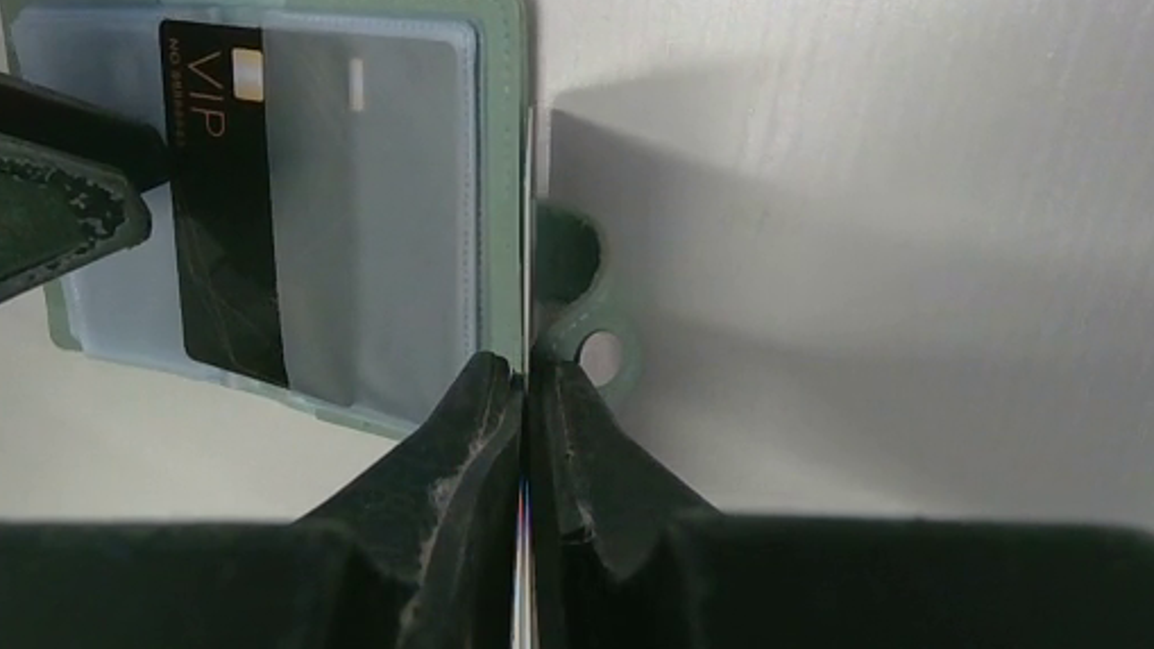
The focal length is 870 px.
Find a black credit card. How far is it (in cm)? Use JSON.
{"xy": [211, 62], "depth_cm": 19.2}
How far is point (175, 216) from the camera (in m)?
0.210
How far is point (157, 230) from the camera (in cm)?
21.4
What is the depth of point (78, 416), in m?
0.269
